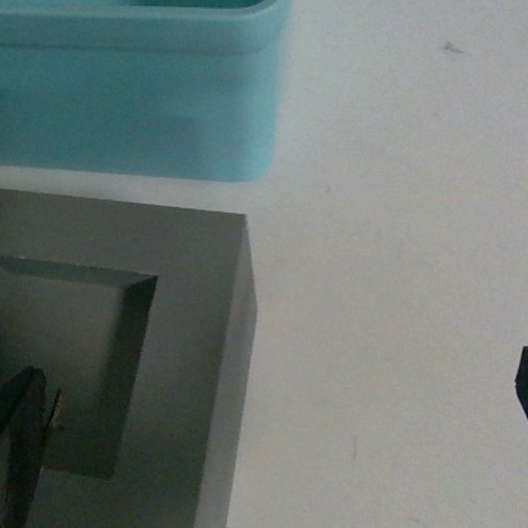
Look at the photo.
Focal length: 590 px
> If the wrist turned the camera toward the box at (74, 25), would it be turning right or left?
left
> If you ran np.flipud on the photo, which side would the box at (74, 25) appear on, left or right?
left
